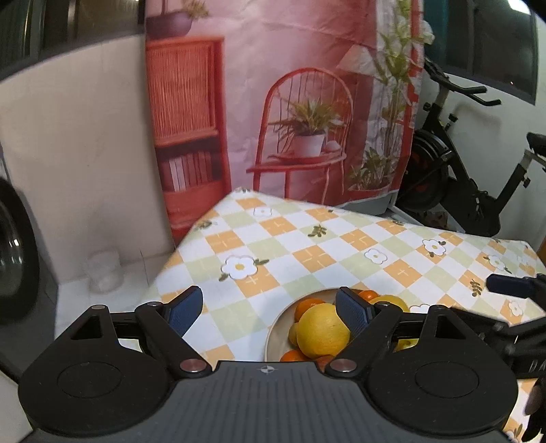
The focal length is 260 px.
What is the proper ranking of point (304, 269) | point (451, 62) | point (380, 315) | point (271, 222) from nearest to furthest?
1. point (380, 315)
2. point (304, 269)
3. point (271, 222)
4. point (451, 62)

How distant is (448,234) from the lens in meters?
0.497

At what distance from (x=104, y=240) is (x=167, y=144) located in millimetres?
628

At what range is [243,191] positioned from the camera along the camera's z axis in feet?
2.066

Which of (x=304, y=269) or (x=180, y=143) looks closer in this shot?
(x=304, y=269)

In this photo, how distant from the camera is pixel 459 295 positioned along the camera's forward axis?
0.339 m

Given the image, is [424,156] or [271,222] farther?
[424,156]

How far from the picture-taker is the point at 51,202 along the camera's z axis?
770 millimetres

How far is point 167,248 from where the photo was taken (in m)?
1.156

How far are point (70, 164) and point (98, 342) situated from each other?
40.98 inches

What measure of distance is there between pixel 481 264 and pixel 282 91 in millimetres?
746

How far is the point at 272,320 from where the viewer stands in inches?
12.58

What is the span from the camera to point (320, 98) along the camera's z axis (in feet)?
2.682

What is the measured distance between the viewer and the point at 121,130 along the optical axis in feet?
2.623

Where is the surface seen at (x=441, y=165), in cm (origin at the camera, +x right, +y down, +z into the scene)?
(95.0, -35.3, 113.0)

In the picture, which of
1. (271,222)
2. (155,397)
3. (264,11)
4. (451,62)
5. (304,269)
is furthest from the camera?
(451,62)

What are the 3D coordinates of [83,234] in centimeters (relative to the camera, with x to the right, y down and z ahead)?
(-81.6, 2.2, 91.6)

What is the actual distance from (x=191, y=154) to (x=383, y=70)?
885 millimetres

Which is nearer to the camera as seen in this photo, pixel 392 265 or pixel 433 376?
pixel 433 376

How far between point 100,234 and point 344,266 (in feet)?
3.387

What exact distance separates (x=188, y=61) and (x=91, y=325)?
0.699 metres

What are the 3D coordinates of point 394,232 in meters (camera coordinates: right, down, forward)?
(0.270, 0.005, 0.498)

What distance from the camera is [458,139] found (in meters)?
1.215
